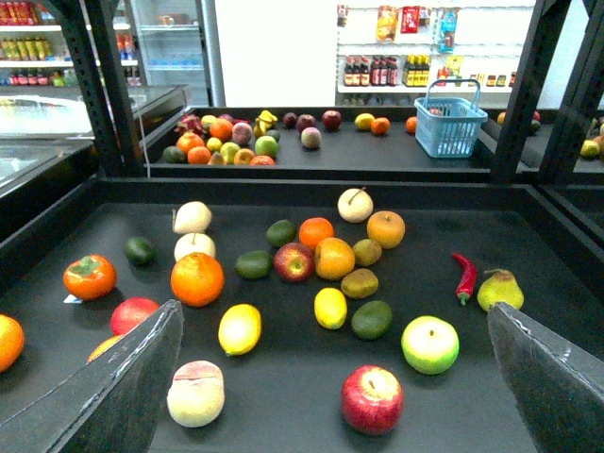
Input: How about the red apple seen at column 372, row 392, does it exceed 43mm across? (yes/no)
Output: yes
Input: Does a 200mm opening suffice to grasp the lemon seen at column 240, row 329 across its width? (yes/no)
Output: yes
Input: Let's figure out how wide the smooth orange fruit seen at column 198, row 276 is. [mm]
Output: Something like 96mm.
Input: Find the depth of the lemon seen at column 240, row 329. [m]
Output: It's roughly 0.600m from the lens.
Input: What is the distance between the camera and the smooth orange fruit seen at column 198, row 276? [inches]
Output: It's roughly 26.6in from the lens.
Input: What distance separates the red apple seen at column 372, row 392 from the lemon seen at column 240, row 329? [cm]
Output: Best guess: 22.7cm.
